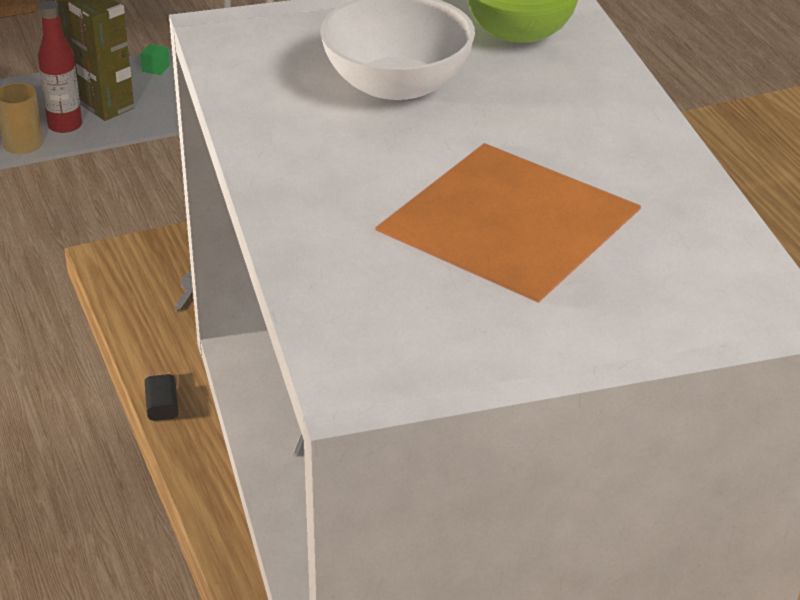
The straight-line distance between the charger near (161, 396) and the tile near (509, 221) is 39.1 cm.
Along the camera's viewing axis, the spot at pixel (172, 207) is 270.3 cm out.
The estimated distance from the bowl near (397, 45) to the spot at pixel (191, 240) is 23.9 cm.
